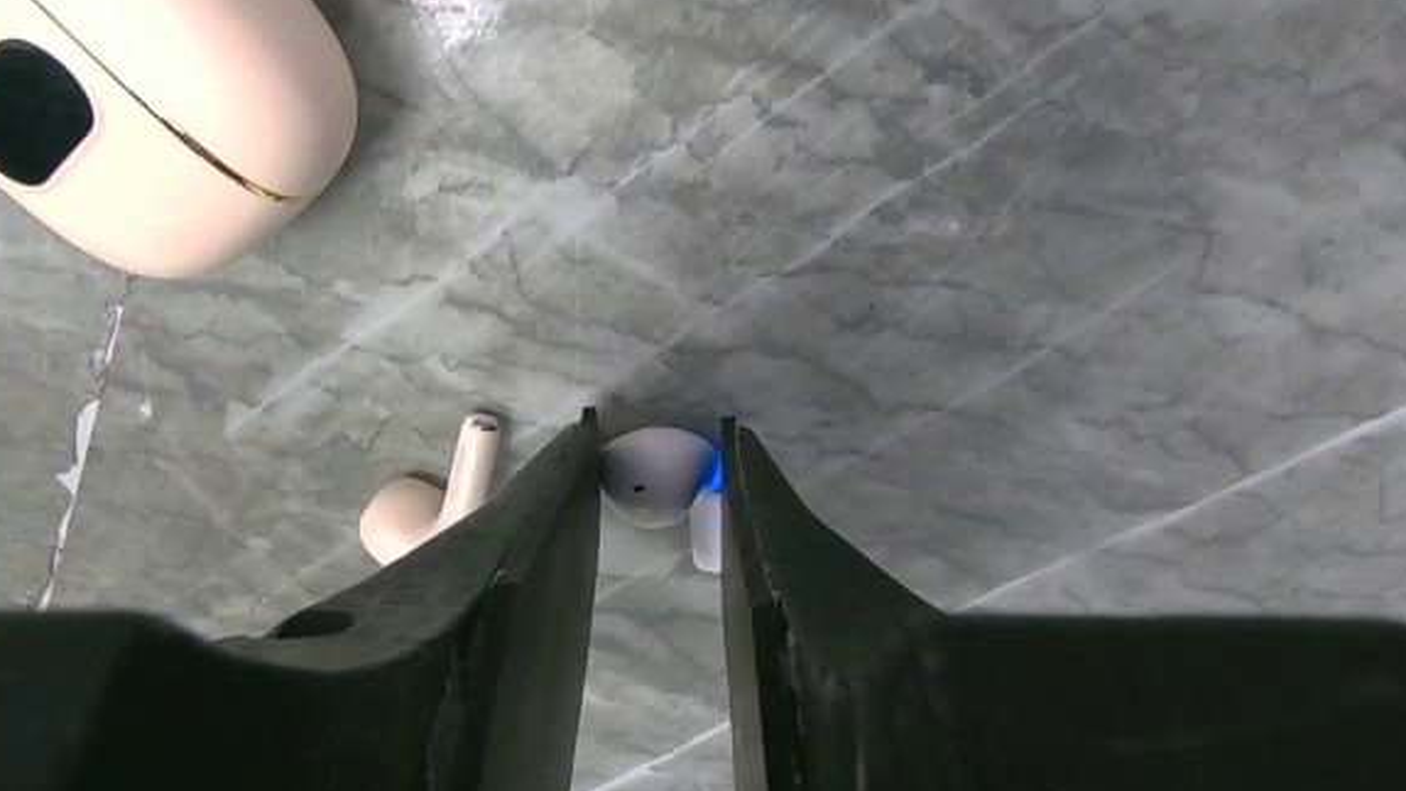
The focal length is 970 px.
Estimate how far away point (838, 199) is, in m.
0.131
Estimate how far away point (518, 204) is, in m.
0.134
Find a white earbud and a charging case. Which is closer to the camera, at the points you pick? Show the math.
White earbud: pixel (410, 510), depth ~ 15.3 cm
Charging case: pixel (99, 33), depth ~ 10.0 cm
Comparison: 10.0 < 15.3
Answer: charging case
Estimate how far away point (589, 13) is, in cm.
12.0
